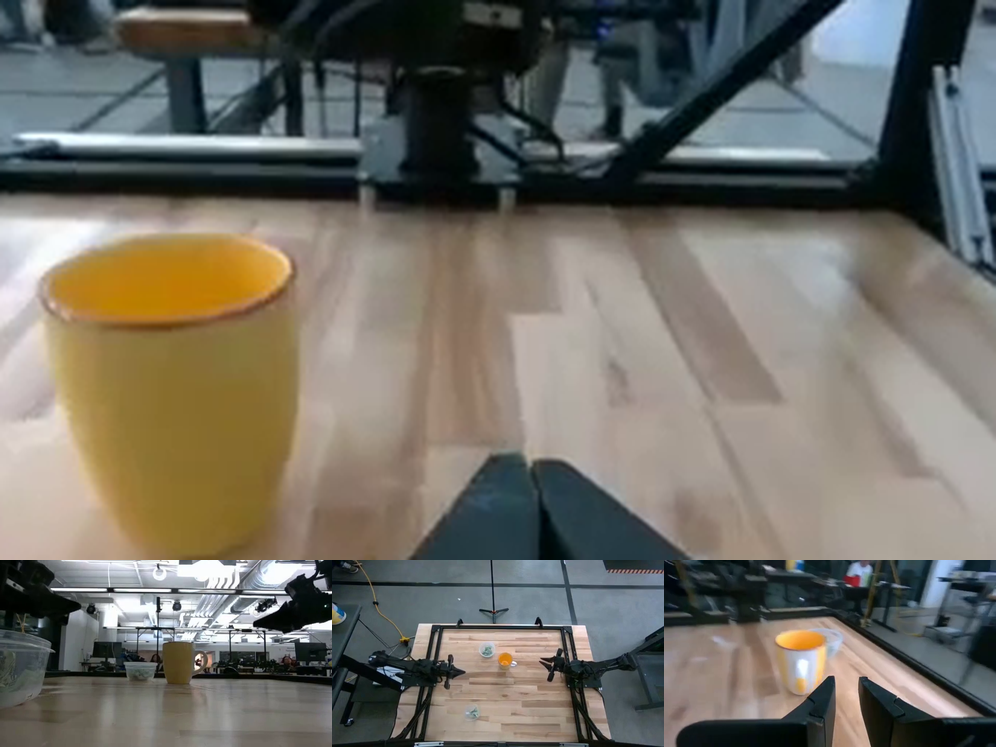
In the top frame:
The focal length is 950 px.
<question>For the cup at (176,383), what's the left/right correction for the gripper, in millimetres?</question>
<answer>Left 99 millimetres.</answer>
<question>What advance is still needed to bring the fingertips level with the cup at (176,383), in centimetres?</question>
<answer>18.3 centimetres.</answer>
